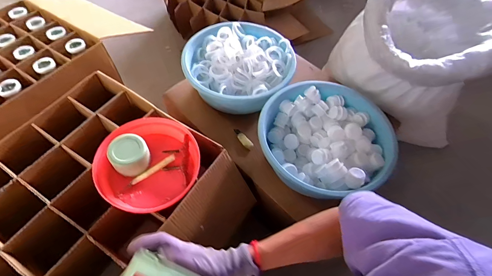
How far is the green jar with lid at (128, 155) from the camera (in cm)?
64.1
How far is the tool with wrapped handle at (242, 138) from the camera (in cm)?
93.0
